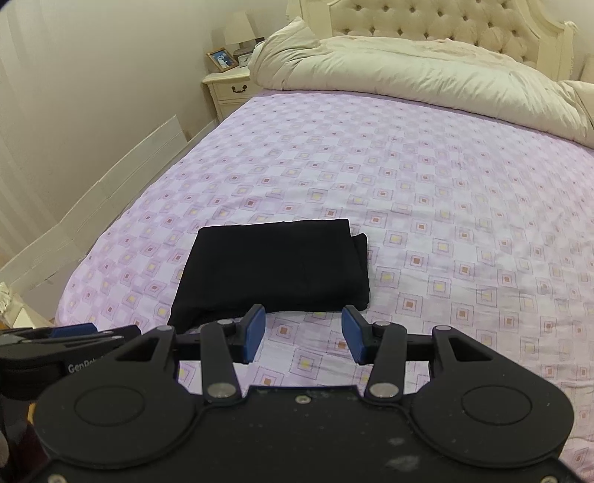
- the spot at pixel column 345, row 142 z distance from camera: 28.0 inches.
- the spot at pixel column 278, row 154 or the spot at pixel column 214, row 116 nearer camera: The spot at pixel column 278, row 154.
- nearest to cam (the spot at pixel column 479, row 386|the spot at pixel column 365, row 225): The spot at pixel column 479, row 386.
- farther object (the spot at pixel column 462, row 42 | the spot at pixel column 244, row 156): The spot at pixel column 462, row 42.
